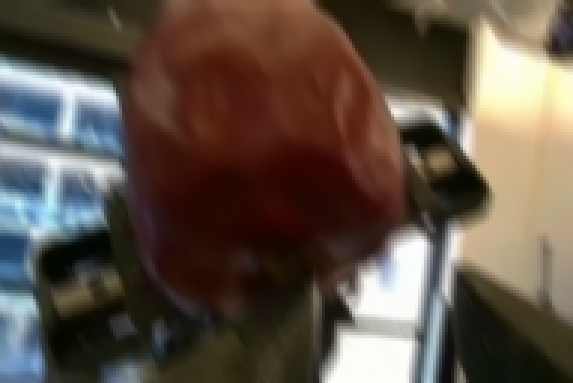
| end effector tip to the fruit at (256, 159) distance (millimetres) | 42 |
